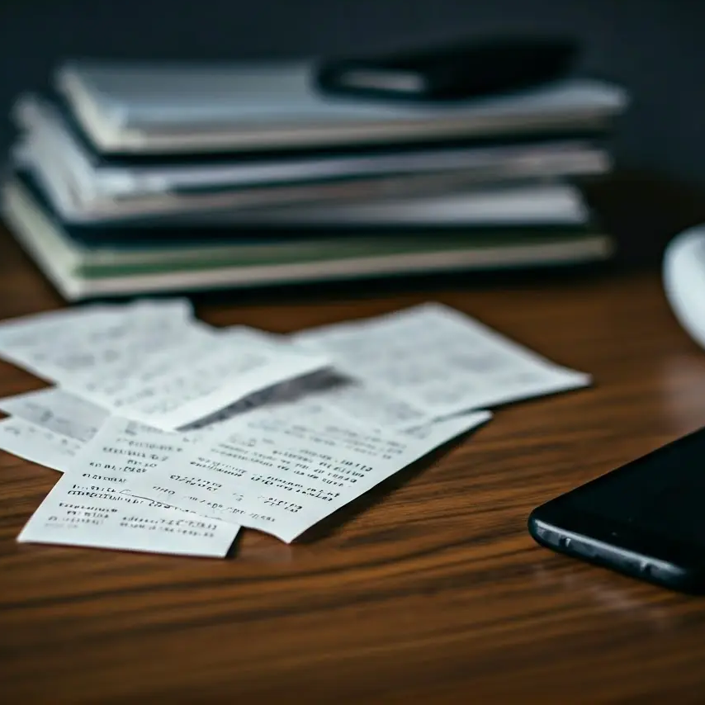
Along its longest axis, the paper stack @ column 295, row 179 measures 27 cm.
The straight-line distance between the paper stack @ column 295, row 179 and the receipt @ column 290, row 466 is 20 cm.
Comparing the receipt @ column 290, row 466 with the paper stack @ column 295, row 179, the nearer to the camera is the receipt.
